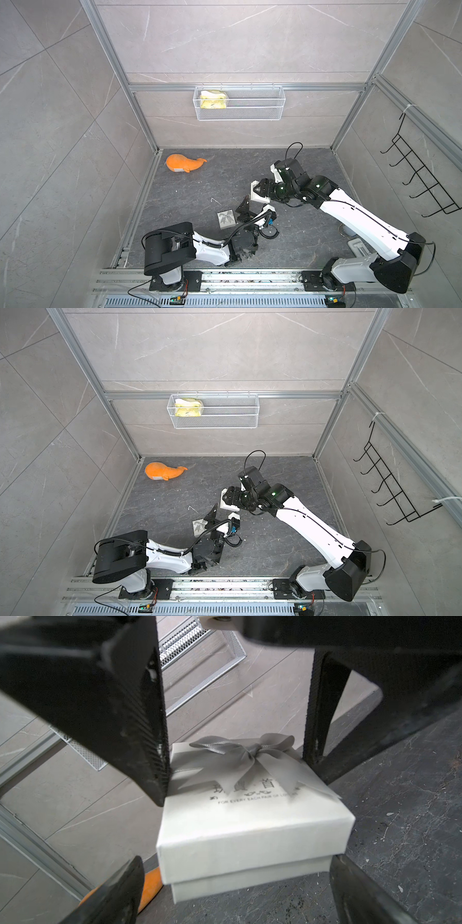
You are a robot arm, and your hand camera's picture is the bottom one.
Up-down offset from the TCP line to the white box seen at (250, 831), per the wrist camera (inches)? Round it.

up by 1

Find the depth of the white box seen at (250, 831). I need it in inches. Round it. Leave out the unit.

3

